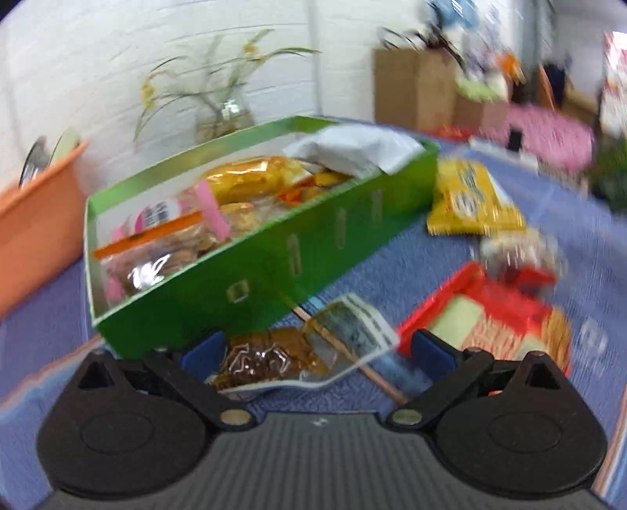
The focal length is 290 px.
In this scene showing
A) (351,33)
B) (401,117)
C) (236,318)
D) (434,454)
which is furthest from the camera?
(401,117)

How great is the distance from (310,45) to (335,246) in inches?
23.47

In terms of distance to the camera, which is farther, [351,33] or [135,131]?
[351,33]

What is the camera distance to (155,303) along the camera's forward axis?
109mm

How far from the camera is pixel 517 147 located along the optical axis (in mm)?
519

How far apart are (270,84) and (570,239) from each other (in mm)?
593

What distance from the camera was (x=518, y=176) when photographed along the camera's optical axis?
0.330 m

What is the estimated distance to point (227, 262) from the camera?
127 mm

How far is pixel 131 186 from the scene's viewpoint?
236 millimetres

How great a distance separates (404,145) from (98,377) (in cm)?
22.1

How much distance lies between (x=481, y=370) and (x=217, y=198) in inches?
9.24

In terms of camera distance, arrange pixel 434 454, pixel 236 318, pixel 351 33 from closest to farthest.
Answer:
pixel 434 454
pixel 236 318
pixel 351 33

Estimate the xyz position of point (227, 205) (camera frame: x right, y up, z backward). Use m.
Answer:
(-0.083, 0.048, -0.239)

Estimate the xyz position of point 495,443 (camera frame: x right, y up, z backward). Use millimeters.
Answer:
(36, -39, -45)

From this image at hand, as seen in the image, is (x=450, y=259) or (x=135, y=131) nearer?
(x=450, y=259)

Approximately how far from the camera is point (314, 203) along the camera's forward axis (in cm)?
15.0

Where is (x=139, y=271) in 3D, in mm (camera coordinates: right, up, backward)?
(-96, -6, -130)

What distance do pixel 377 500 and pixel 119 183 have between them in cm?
30.4

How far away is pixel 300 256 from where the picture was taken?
162mm

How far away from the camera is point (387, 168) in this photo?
7.07 inches

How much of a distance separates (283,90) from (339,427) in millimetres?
650

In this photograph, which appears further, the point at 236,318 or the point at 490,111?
the point at 490,111

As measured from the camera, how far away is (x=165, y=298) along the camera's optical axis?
0.111 metres
